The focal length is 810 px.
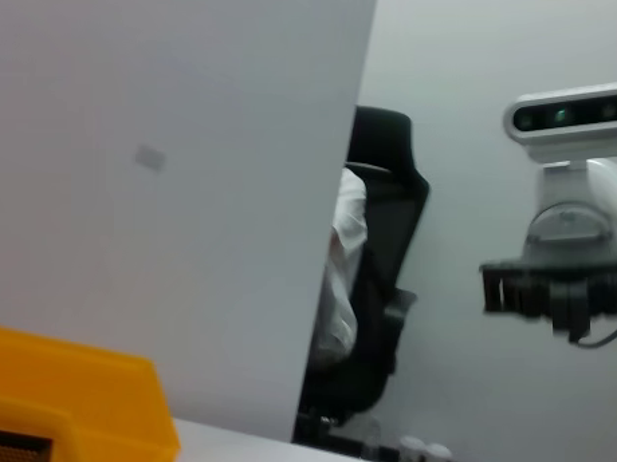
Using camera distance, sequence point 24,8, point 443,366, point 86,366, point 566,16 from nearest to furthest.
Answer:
point 86,366 → point 24,8 → point 566,16 → point 443,366

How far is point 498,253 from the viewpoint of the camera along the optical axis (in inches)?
105.35

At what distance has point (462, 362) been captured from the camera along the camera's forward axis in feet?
9.159

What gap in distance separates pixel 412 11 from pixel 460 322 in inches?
40.83

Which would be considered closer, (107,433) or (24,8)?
(107,433)

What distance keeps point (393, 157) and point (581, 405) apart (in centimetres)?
121.9

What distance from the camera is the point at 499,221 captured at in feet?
8.682

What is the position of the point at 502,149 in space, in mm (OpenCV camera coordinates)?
(613, -260, 2577)

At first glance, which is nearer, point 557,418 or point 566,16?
point 566,16

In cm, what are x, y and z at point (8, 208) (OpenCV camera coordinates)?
(-31.2, -2.4, 86.1)

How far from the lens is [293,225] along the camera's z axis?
86.3cm

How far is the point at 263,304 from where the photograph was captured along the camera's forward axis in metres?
0.872

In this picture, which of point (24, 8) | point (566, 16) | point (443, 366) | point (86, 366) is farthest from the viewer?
point (443, 366)

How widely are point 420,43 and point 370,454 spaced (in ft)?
4.824

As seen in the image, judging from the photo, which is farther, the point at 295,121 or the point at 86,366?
the point at 295,121

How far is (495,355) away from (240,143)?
2119mm

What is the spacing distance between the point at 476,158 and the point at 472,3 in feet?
1.572

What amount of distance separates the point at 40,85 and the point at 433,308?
206.5 cm

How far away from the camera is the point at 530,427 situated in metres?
2.850

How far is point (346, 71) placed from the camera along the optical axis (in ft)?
2.773

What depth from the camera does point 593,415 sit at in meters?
2.832

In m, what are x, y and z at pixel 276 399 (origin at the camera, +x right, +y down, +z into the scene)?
(-0.034, 0.182, 0.884)

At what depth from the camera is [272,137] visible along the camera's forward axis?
2.794ft
